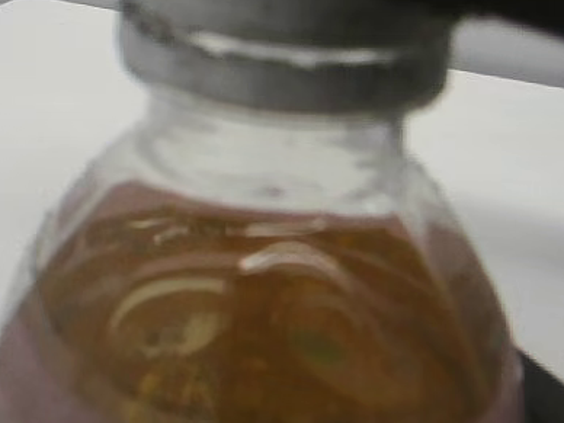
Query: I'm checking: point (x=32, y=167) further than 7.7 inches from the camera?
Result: yep
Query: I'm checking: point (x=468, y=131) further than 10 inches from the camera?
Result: yep
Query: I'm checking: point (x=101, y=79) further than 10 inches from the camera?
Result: yep
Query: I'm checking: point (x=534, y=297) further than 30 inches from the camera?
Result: nope
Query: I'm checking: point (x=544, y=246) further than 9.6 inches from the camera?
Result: yep
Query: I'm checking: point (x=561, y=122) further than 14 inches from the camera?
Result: yep
